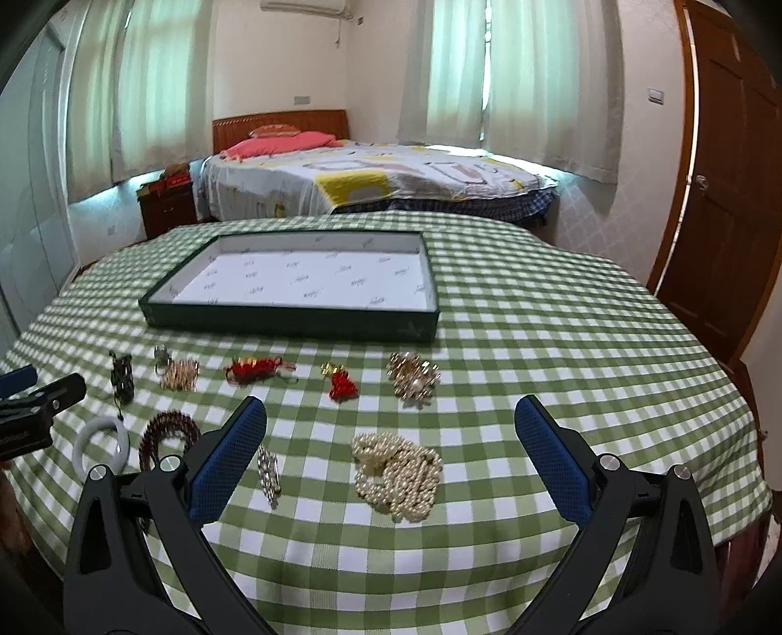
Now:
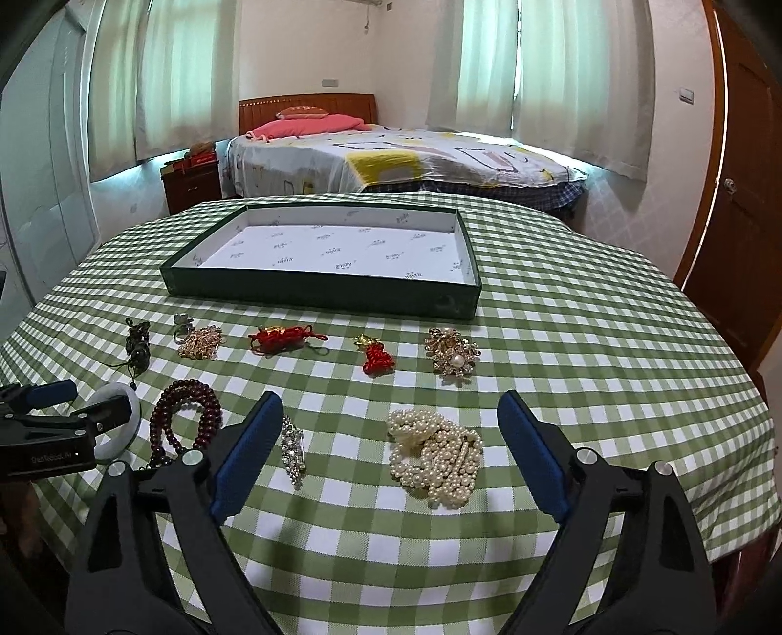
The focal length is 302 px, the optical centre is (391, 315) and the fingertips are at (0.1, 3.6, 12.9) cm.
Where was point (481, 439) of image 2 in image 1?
[439, 458]
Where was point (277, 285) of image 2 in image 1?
[249, 316]
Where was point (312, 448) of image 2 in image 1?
[285, 471]
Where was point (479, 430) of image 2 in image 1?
[439, 449]
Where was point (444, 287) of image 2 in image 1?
[403, 314]
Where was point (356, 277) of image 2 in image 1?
[321, 307]
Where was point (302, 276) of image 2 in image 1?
[271, 309]
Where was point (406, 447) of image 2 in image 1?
[369, 467]
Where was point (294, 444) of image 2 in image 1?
[269, 468]
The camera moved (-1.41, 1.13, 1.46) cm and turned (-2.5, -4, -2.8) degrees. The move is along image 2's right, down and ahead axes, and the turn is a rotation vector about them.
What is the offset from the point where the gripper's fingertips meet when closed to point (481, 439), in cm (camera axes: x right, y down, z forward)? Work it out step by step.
Same point in image 1: (439, 458)
Lens distortion: too large to triangulate
Depth by eye ≈ 15.6 cm
Right of the camera ≈ 5.1 cm
Down from the camera ≈ 7.1 cm
From the fingertips = (right, down, depth) − fingertips = (5.1, 7.1, 15.6) − (0.1, 3.6, 12.9) = (5.0, 3.5, 2.7) cm
Between the fingers? no
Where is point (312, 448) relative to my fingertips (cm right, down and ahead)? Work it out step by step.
Same point in image 1: (285, 471)
Lens distortion: too large to triangulate
Depth by eye ≈ 15.6 cm
Right of the camera ≈ -4.5 cm
Down from the camera ≈ 7.6 cm
From the fingertips = (right, down, depth) − fingertips = (-4.5, 7.6, 15.6) − (0.1, 3.6, 12.9) = (-4.6, 4.0, 2.7) cm
Between the fingers? no
